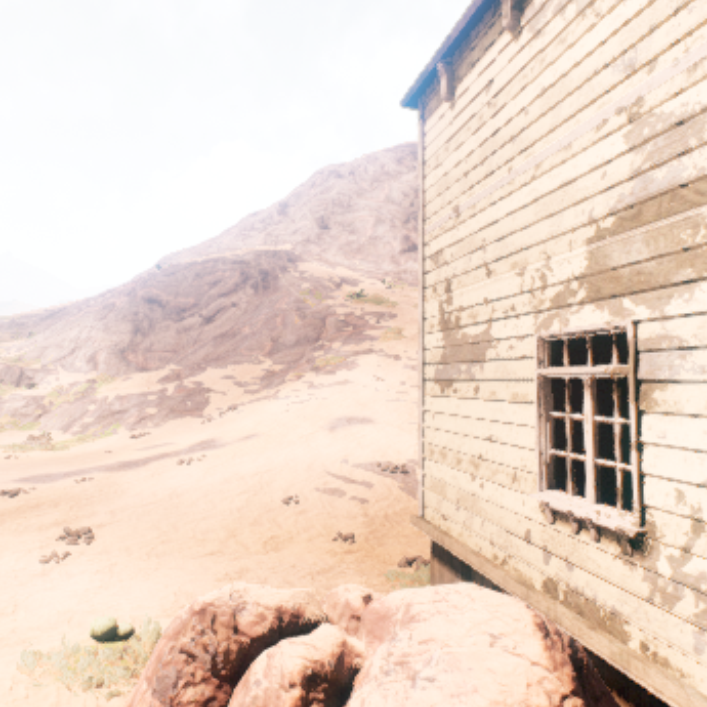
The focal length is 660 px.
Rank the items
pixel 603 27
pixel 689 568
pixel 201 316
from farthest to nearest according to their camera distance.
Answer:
pixel 201 316
pixel 603 27
pixel 689 568

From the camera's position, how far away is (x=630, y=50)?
5.22m

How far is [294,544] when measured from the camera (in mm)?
11787

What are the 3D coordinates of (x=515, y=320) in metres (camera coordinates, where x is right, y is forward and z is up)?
(1.56, 6.98, 0.36)

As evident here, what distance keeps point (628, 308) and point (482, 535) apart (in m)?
3.39

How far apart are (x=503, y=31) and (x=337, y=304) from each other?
25261 mm

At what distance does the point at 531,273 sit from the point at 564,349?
2.83 feet

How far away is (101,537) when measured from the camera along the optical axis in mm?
10963

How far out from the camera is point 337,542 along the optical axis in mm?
12231

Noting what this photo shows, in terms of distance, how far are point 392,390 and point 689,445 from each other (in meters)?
16.5

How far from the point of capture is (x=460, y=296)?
8.33 meters

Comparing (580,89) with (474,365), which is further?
(474,365)

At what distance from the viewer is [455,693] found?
317 cm

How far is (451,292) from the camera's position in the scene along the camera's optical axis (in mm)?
8651

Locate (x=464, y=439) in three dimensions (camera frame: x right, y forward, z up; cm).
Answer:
(123, 821, -98)

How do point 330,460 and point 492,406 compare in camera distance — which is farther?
point 330,460

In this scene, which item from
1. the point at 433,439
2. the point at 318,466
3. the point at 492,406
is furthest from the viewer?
the point at 318,466

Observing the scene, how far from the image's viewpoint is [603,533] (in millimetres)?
5577

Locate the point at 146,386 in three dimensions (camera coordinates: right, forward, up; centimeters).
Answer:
(-949, 2888, -146)

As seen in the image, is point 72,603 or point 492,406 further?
point 72,603

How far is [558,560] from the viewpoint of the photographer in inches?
245

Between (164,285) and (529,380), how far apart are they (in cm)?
3443

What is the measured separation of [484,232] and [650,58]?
2.90 meters
